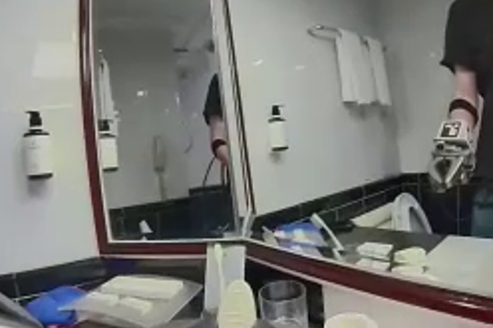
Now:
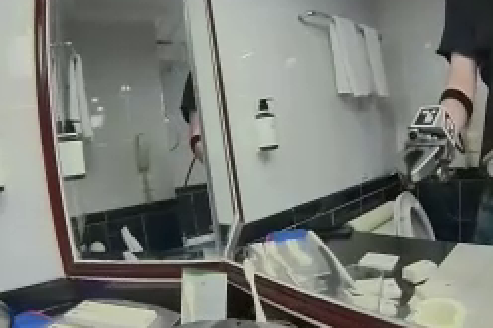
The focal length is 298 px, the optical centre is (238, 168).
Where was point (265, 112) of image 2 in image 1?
[276, 116]
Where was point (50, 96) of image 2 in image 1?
[92, 96]
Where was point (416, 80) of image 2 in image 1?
[417, 90]
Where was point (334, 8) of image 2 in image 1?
[341, 22]
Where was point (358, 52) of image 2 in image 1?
[363, 63]
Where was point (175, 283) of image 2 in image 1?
[200, 258]
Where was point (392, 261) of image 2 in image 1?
[387, 248]
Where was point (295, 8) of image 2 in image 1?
[304, 22]
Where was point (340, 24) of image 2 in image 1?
[346, 37]
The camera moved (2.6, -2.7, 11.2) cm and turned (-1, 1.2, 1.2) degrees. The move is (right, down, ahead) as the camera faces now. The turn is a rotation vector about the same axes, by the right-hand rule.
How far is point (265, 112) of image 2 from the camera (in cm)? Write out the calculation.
Same point in image 1: (276, 116)
Lens distortion: small
Corrected for the turn = (276, 116) rotated by (1, -1.2, -1.2) degrees = (269, 110)
Parallax in x = 269 − 265 = 4 px, too small to triangulate
Estimated depth ≈ 93.8 cm
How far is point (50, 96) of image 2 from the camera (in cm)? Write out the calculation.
Same point in image 1: (92, 96)
Lens distortion: too large to triangulate
Estimated depth ≈ 60.4 cm
